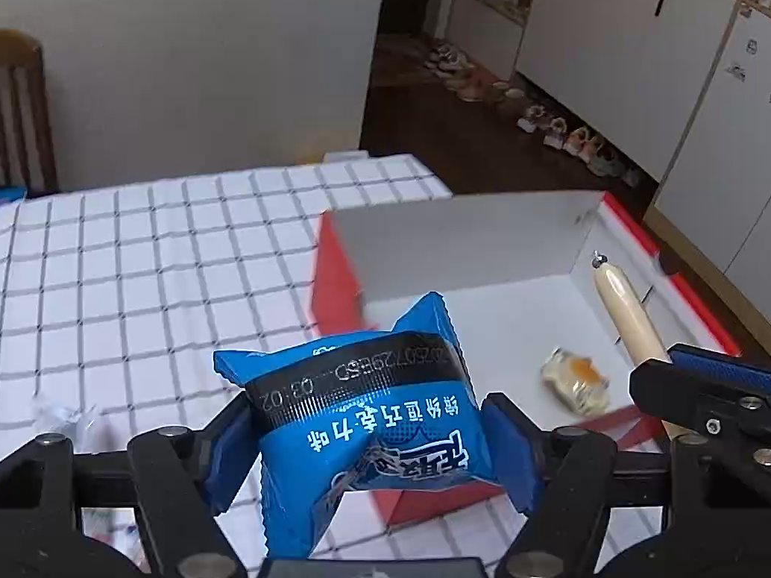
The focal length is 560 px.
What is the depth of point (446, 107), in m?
2.30
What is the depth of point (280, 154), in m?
1.30
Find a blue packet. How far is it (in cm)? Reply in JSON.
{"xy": [359, 410], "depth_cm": 11.4}
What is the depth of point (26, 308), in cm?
39.0
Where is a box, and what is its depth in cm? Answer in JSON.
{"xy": [508, 262], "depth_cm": 47.3}
